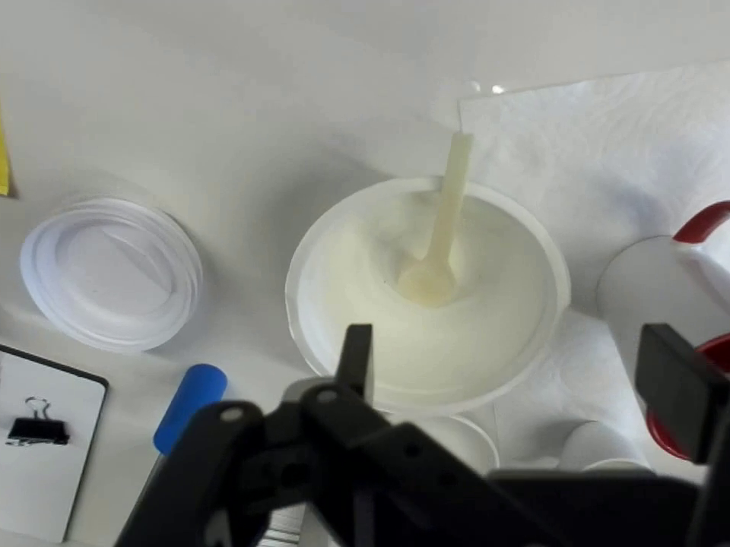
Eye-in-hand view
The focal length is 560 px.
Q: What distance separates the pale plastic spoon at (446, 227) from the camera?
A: 0.333 m.
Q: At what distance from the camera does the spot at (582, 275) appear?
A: 0.346 m.
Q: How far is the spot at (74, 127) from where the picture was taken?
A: 0.319 m.
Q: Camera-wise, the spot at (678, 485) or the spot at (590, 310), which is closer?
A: The spot at (678, 485).
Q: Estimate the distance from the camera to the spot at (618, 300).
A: 0.320 m.
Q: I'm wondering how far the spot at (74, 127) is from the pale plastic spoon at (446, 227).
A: 0.215 m.
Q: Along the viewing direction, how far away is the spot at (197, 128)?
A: 0.315 m.
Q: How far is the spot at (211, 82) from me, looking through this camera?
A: 0.302 m.
